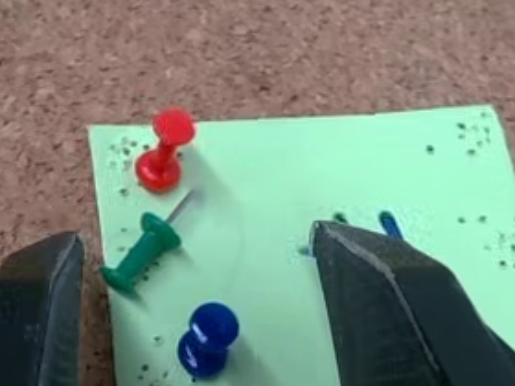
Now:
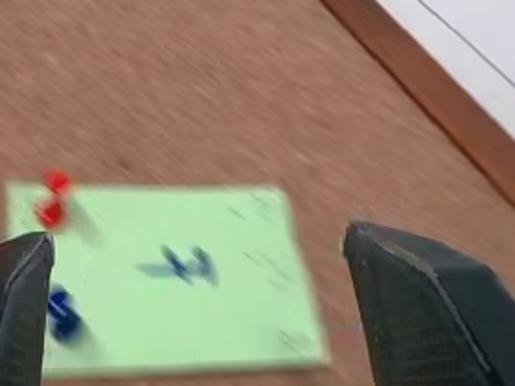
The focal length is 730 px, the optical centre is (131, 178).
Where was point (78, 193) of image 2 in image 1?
[192, 133]
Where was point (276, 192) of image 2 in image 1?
[484, 116]
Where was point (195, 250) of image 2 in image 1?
[372, 212]
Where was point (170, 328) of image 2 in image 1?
hidden
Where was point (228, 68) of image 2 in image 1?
out of view
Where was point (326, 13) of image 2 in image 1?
out of view
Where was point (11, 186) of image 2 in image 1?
[92, 125]
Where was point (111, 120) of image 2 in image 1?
[232, 11]
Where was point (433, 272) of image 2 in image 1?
on the gripper
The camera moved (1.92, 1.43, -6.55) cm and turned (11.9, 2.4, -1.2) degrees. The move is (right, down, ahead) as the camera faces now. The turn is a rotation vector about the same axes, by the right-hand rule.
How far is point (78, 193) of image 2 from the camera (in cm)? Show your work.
Match in image 1: (192, 133)
Lens distortion: small
With the camera's turn undone = (192, 133) rotated by (-11.9, -2.4, 1.2) degrees = (161, 286)
Shift in y = 286 - 193 = 93 px
Pixels from centre = 286 - 178 = 108 px
Depth = (focal length × move down - pixels from centre × move ahead) / shift = (730 × 1.43 - 108 × (-6.55)) / 93 = (1043.9 - (-707.4)) / 93 = 1751.3 / 93 = 18.8 cm
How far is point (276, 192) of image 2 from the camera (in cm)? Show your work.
Match in image 1: (484, 116)
Lens distortion: small
With the camera's turn undone = (484, 116) rotated by (-11.9, -2.4, 1.2) degrees = (448, 275)
Shift in x = 448 - 276 = 172 px
Pixels from centre = 448 - 131 = 317 px
Depth = (focal length × move right - pixels from centre × move ahead) / shift = (730 × 1.92 - 317 × (-6.55)) / 172 = (1401.6 - (-2076.35)) / 172 = 3477.95 / 172 = 20.2 cm
